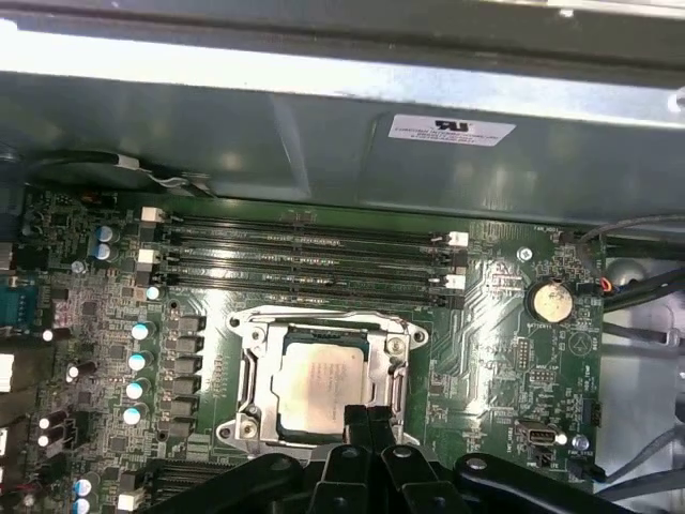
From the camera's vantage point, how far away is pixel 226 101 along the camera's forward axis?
0.11 metres

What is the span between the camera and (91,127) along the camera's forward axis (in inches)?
5.46

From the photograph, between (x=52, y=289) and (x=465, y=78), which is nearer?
(x=465, y=78)

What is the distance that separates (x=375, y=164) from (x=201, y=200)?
10.9 centimetres

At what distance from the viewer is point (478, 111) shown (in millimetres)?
73

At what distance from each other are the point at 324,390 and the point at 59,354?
5.33 inches

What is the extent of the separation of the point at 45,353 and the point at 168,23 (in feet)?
0.65

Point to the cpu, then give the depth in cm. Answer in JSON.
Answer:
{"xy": [323, 381], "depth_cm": 20.7}

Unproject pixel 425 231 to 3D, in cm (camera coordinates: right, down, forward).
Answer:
(4.4, -1.5, 21.7)

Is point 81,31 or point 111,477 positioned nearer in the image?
point 81,31

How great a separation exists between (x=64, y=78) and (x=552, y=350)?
0.23m

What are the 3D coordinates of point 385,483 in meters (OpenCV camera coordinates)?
(0.012, 0.057, 0.108)

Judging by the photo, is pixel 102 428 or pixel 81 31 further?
pixel 102 428

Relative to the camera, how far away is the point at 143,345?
213 mm

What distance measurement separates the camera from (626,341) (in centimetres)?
23.4

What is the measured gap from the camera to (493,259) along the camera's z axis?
0.720ft

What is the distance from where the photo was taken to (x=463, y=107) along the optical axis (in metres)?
0.07

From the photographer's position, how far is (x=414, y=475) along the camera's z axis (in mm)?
103
